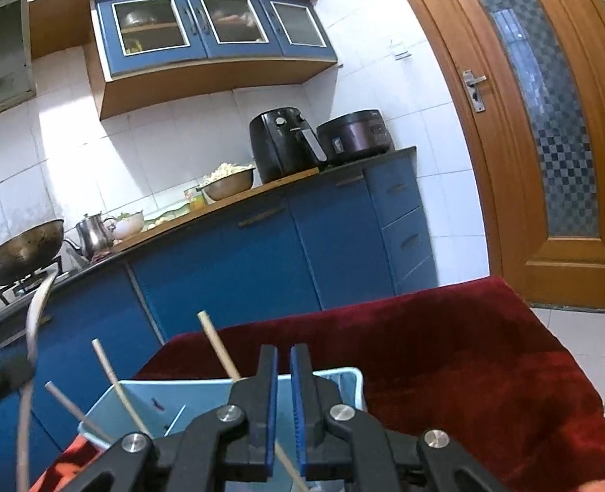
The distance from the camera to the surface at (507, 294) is 32 centimeters.
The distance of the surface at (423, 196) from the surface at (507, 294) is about 113 centimeters.
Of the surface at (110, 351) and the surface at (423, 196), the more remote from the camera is the surface at (423, 196).
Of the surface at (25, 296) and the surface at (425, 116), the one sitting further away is the surface at (425, 116).
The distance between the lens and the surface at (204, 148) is 124 centimeters.
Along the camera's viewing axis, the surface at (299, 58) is 119 centimeters out.
